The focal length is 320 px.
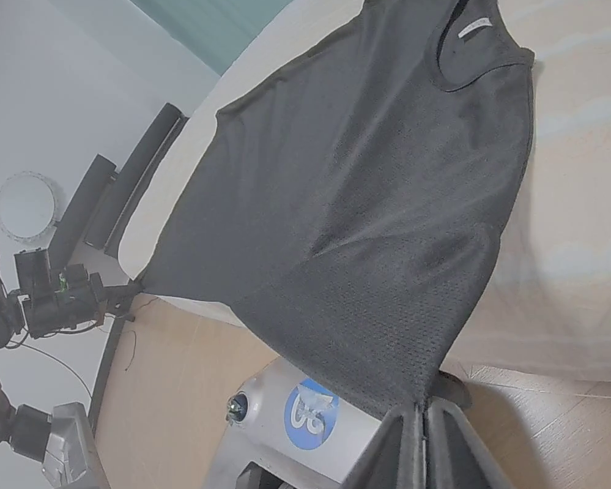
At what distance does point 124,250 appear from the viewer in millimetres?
961

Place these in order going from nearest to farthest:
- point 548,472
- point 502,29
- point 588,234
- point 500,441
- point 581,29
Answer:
point 588,234 → point 581,29 → point 502,29 → point 548,472 → point 500,441

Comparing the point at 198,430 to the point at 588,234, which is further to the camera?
the point at 198,430

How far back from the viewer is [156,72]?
2.34 m

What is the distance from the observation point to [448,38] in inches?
8.96

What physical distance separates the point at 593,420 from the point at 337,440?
14.50 inches

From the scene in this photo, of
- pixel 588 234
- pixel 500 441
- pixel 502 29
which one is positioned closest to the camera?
pixel 588 234

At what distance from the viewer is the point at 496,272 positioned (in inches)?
5.34

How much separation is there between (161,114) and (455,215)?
108.56 inches

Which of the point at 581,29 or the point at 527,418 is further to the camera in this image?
the point at 527,418

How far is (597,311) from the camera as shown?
10.5cm

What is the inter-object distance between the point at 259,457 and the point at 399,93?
0.50 m

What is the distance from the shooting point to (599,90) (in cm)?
10.8

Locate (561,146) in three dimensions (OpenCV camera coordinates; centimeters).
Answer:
(12.2, -5.0, 11.6)

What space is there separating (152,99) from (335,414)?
2710 mm

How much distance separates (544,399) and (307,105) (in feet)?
1.77

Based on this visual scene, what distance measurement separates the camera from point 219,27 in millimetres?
2196

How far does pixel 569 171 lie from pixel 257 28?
255.5 cm

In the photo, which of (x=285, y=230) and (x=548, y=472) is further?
(x=548, y=472)

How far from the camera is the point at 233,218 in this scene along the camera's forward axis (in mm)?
366

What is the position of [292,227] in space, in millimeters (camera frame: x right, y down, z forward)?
(-11, -14, 263)

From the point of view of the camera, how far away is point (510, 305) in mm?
141

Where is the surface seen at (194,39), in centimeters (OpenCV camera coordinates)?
(-98.4, -158.8, 234.7)
